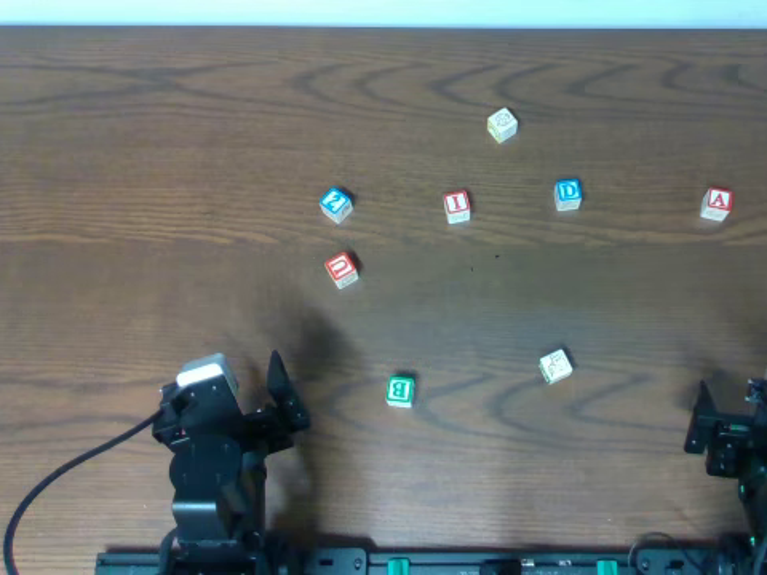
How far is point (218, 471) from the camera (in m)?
0.584
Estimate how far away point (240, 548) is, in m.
0.606
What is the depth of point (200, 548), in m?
0.606
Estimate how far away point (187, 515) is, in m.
0.565
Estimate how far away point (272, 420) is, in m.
0.702
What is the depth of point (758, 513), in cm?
66.0
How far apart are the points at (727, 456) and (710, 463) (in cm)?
2.0
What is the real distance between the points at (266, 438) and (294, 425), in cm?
3.7
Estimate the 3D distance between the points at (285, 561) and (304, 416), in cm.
13.9
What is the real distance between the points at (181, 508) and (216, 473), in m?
0.036
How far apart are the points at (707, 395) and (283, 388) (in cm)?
43.6
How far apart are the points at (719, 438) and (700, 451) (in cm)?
5.8
